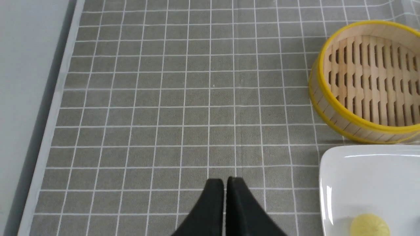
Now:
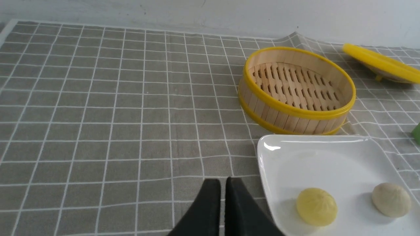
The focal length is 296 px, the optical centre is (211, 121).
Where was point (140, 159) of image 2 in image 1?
[208, 166]
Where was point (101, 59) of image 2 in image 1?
[168, 42]
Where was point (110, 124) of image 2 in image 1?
[181, 126]
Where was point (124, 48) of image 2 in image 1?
[189, 23]
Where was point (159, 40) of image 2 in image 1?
[226, 6]
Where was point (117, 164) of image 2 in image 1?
[189, 172]
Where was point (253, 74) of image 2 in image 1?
[329, 57]
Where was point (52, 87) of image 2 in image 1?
[128, 84]
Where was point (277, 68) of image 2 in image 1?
[360, 45]
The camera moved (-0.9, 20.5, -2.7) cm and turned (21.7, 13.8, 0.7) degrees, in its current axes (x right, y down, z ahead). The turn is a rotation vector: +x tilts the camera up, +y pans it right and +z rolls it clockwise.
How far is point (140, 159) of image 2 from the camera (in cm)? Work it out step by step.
Same point in image 1: (208, 166)
Lens distortion: small
Without the rotation = (208, 166) rotated by (-21.7, -13.8, -0.7) degrees = (130, 300)
Shift in y = 300 - 159 = 141 px
Pixels from centre = 300 - 121 = 179 px
Depth = (focal length · move down - pixels from centre · move ahead) / shift = (296 · 20.5 - 179 · (-2.7)) / 141 = (6068 - (-483.3)) / 141 = 6551.3 / 141 = 46.5 cm
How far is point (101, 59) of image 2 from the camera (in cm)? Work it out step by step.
Same point in image 1: (168, 42)
Lens distortion: small
Without the rotation = (168, 42) rotated by (-21.7, -13.8, -0.7) degrees = (92, 156)
Shift in y = 156 - 59 = 97 px
Pixels from centre = 156 - 121 = 35 px
Depth = (focal length · move down - pixels from centre · move ahead) / shift = (296 · 20.5 - 35 · (-2.7)) / 97 = (6068 - (-94.5)) / 97 = 6162.5 / 97 = 63.5 cm
